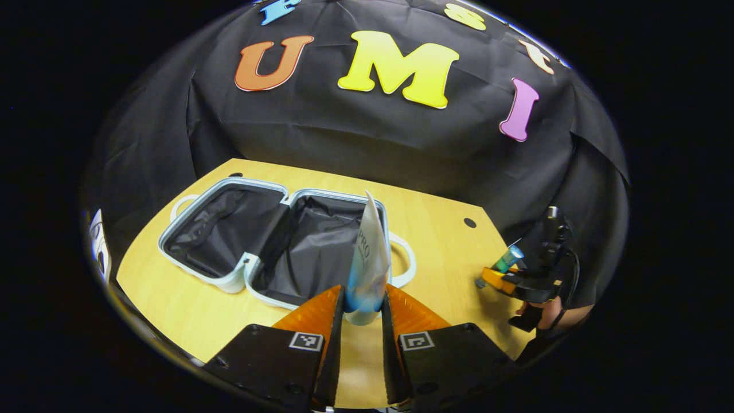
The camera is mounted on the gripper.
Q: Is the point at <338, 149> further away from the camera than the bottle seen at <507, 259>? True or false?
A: True.
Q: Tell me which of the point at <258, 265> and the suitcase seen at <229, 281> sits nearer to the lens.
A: The suitcase seen at <229, 281>.
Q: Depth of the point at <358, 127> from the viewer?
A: About 51.2 cm.
